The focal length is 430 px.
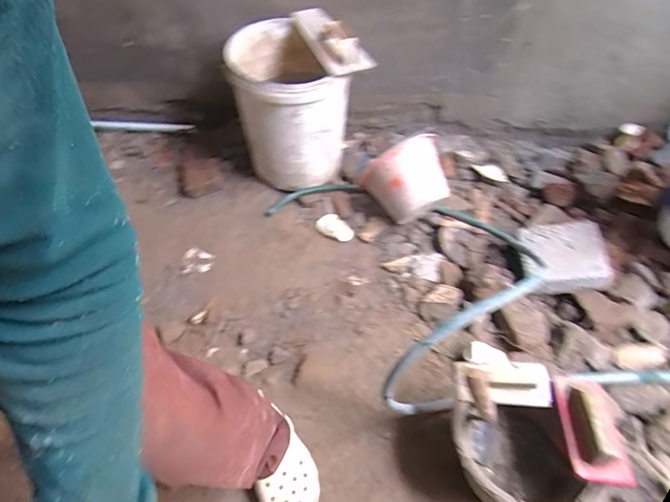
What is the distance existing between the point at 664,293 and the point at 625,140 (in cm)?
50.6

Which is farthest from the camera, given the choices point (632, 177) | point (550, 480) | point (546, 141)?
point (546, 141)

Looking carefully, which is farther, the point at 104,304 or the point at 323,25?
the point at 323,25

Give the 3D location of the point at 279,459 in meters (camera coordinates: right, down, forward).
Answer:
(-0.098, 0.365, 0.746)

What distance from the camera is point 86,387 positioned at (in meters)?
0.289

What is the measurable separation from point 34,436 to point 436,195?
1137mm

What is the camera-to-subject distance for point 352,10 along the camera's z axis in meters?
1.325

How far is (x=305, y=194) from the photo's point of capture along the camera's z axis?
128.1cm

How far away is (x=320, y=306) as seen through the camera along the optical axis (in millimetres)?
1049

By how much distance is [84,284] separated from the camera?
27.4cm

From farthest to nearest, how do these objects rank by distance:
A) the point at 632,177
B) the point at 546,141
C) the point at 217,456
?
the point at 546,141
the point at 632,177
the point at 217,456

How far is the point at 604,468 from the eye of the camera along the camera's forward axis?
0.611m

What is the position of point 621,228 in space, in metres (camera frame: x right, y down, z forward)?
(0.737, -0.059, 1.072)

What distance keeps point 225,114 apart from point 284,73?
321 millimetres

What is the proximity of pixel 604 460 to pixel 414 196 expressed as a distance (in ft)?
2.717

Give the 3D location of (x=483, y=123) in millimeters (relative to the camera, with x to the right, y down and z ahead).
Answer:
(498, -426, 1415)

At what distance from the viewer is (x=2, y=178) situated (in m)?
0.213

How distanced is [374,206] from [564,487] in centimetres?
84.0

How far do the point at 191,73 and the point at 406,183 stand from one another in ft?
2.545

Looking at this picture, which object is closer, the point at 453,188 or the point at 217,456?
the point at 217,456

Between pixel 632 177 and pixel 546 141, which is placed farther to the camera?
pixel 546 141

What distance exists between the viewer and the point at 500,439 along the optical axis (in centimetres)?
76.6

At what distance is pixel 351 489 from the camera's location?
77.8 cm
